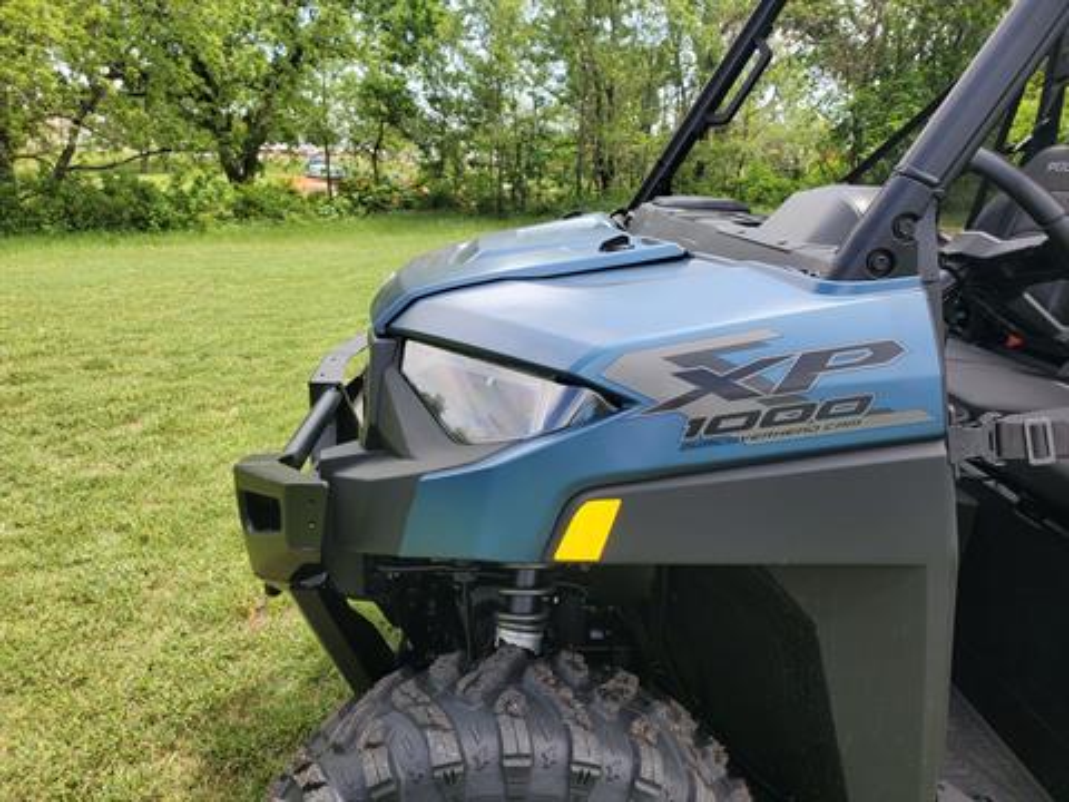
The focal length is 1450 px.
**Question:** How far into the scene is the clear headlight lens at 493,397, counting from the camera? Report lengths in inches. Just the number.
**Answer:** 84.9

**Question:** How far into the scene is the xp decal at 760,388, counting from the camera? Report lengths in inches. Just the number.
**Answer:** 80.1

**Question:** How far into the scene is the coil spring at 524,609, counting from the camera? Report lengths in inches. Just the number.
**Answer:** 90.5

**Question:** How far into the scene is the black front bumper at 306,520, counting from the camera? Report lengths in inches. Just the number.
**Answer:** 84.9

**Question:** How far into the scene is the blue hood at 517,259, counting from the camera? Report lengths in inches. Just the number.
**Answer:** 96.0

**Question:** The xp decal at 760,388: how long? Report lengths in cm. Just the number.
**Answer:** 45.1

